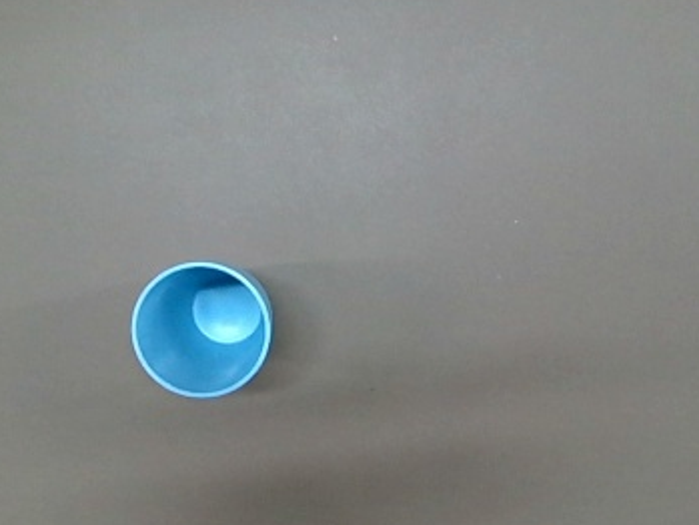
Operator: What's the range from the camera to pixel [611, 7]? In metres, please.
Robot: 0.540
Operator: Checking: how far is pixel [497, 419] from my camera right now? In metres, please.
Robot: 0.559
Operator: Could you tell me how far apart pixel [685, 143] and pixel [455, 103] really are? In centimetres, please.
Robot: 16.4
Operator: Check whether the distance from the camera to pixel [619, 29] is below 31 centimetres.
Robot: no
